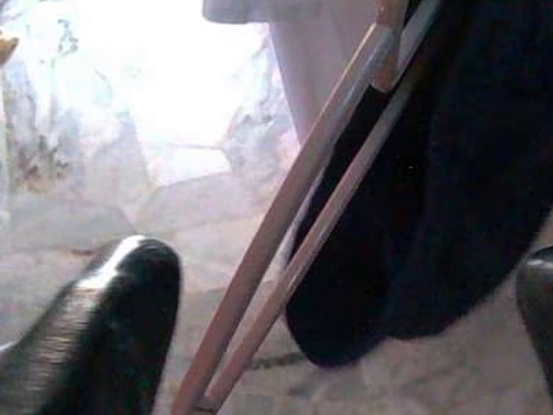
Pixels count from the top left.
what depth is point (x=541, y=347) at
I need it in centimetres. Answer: about 9.1 cm
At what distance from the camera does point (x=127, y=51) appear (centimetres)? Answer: about 140.5 cm
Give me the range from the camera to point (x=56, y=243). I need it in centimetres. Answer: about 106.8 cm
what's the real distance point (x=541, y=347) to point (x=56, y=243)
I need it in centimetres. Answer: about 108.2 cm
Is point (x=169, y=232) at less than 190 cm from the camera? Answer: yes
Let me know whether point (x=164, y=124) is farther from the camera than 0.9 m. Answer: yes
